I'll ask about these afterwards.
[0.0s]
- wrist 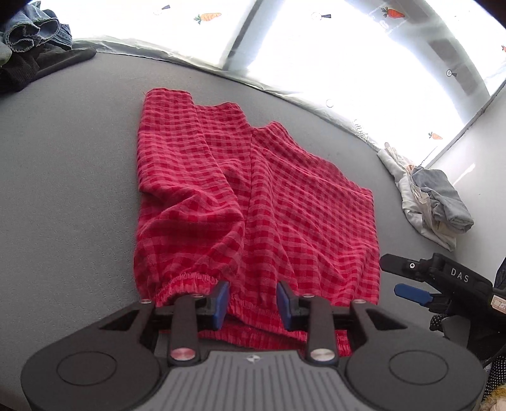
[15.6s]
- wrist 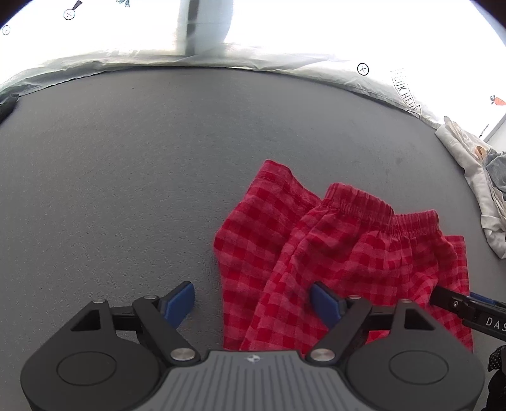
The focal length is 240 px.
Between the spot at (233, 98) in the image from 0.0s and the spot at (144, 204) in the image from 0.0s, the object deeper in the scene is the spot at (233, 98) in the image from 0.0s.
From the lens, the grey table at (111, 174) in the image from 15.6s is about 196mm away.
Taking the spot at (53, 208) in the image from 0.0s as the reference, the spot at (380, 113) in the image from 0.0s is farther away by 455mm.
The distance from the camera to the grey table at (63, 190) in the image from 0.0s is 204mm.
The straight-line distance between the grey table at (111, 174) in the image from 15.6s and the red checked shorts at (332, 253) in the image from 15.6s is 209mm.
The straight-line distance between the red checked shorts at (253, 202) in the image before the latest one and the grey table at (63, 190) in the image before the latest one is 234mm.
